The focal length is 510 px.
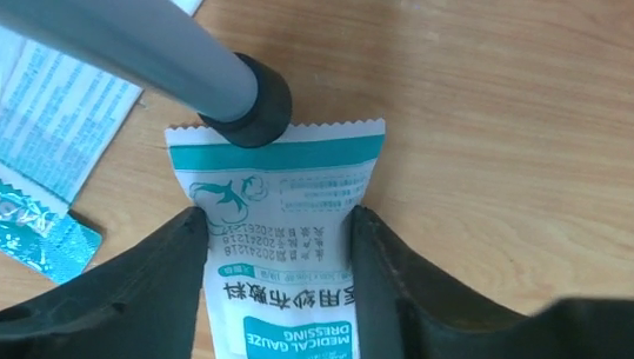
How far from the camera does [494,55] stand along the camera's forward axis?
128mm

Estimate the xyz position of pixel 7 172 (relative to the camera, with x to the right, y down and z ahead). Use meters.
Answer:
(-0.087, -0.002, 0.137)

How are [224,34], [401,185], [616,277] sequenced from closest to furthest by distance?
[224,34], [401,185], [616,277]

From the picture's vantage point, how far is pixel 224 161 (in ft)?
0.446

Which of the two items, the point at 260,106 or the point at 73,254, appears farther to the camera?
the point at 73,254

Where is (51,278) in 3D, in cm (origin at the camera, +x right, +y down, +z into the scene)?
(-8.4, 3.1, 15.6)

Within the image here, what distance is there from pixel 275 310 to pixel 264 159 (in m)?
0.051

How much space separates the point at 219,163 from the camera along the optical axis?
13.6cm

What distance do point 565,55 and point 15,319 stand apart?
130 mm

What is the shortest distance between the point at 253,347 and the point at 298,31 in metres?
0.101

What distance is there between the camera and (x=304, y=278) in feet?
0.501

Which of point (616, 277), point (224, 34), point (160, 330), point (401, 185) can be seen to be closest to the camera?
point (160, 330)

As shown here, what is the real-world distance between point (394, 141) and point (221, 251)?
0.197ft

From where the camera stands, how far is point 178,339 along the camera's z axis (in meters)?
0.113

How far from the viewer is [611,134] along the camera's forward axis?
141 mm

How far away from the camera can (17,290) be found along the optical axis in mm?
162

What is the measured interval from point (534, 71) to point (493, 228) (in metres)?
0.050

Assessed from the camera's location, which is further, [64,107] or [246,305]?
[246,305]

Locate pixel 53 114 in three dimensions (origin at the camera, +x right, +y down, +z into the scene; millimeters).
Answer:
(-69, -17, 128)

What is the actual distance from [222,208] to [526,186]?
0.087 metres

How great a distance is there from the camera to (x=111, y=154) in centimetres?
13.8

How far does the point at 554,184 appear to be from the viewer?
14.8 centimetres
